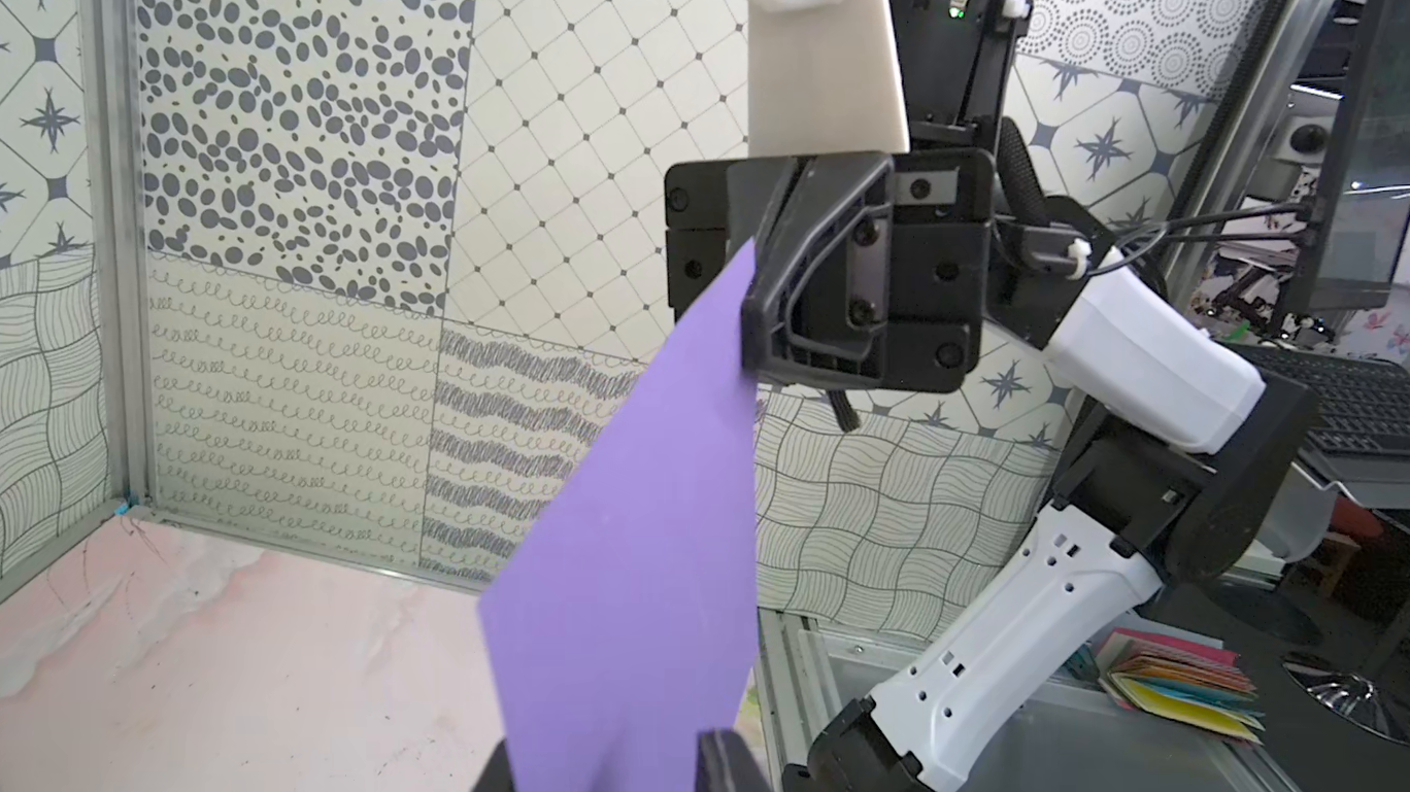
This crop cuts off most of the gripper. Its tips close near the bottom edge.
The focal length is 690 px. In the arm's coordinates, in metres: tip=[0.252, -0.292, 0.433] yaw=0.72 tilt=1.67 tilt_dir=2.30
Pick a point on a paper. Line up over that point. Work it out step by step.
Paper: pixel (628, 615)
Spot straight below the gripper: (618, 772)
Error right in the picture ≈ 0.000 m
Error up in the picture ≈ 0.012 m
Picture right, in the arm's axes = (cos(yaw), sin(yaw)) = (cos(0.72), sin(0.72)) = (0.752, 0.659)
Picture up, in the arm's axes = (-sin(yaw), cos(yaw)) = (-0.659, 0.752)
Move = error right × picture right + error up × picture up = 0.000 × (0.752, 0.659) + 0.012 × (-0.659, 0.752) = (-0.008, 0.009) m
Target = tip + move = (0.252, -0.292) + (-0.008, 0.009) = (0.244, -0.283) m
Distance to move = √((-0.008)² + 0.009²) = 0.012 m
Lined up already (within 0.02 m)? 0.012 < 0.02, so yes
